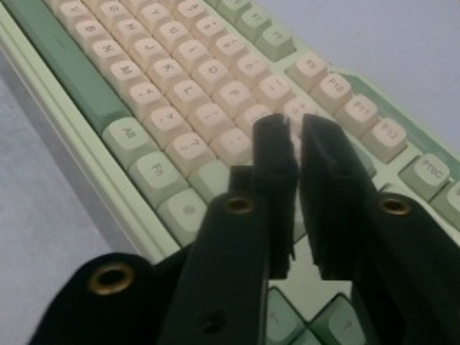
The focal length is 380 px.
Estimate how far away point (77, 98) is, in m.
0.183
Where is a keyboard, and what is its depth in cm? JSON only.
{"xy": [155, 61], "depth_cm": 20.3}
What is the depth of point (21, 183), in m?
0.177
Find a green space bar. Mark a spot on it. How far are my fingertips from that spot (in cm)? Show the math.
Where the fingertips would meet: at (292, 157), depth ≈ 11.2 cm
Green space bar: at (100, 105), depth ≈ 17.8 cm
Forward = object depth − fingertip depth = 17.8 − 11.2 = 6.6 cm
Right of the fingertips ≈ -8.5 cm
Down from the fingertips ≈ -2.1 cm
Total distance = √(forward² + right² + down²) = √(6.6² + (-8.5)² + (-2.1)²) = 11.0 cm
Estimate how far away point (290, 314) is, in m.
0.138
